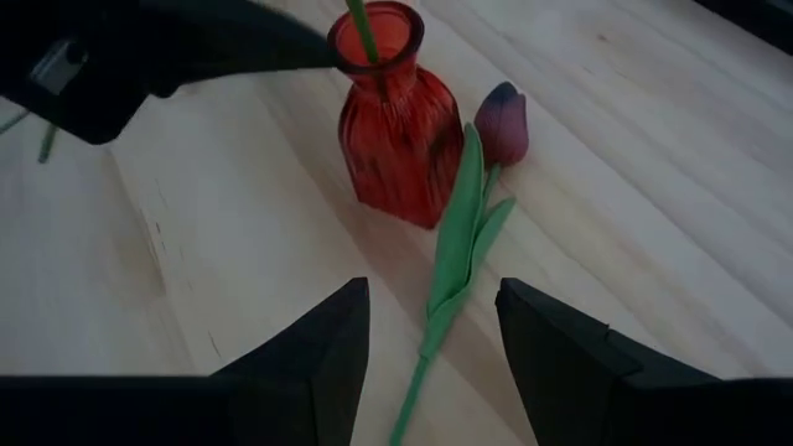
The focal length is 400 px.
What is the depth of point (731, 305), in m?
0.190
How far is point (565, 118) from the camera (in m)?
0.244
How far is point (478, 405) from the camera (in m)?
0.190
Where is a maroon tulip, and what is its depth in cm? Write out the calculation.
Position in the image: (503, 124)
Edge pixels: (498, 86), (504, 166)
Apparent size = √((504 - 498)² + (166 - 86)²) = 80 px
Actual size ≈ 4.5 cm
Depth = focal length × actual size / apparent size = 400 × 4.5 / 80 = 22.5 cm
